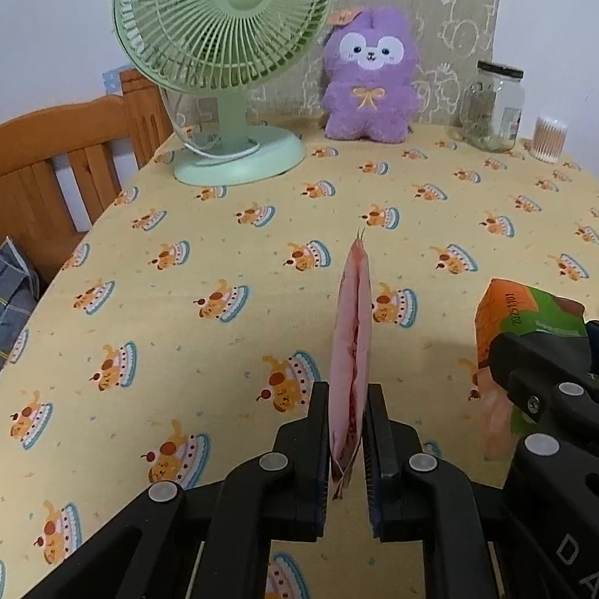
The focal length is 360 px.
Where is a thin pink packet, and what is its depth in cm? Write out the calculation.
Position in the image: (353, 320)
Edge pixels: (330, 365), (368, 367)
Apparent span = sqrt((368 - 330)**2 + (367 - 365)**2) = 38 px
Physical span ~ 1.1 cm
Depth = focal length * physical span / apparent span = 360 * 1.1 / 38 = 10.4 cm
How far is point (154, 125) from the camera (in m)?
0.493
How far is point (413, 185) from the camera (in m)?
0.374
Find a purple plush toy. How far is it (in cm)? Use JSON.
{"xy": [372, 58], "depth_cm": 41.0}
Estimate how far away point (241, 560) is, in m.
0.045
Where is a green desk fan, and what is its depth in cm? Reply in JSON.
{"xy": [223, 26], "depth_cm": 22.3}
